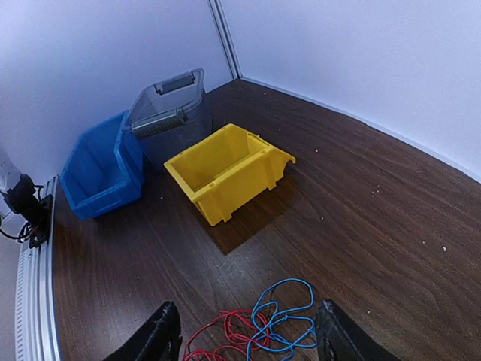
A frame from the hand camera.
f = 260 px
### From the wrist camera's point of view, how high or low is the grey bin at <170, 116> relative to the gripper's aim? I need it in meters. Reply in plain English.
That's 0.02 m up, gripper frame.

